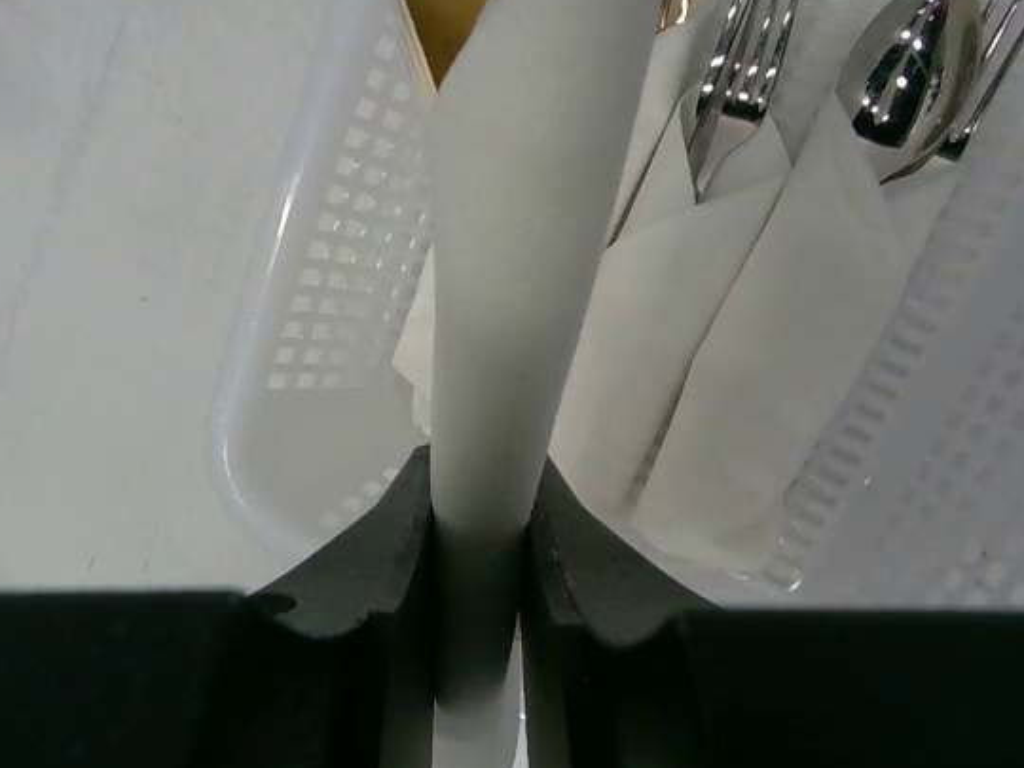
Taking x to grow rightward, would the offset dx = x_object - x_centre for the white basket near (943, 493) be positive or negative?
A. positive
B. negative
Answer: A. positive
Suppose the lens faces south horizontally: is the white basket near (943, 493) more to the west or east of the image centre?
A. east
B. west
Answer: B. west
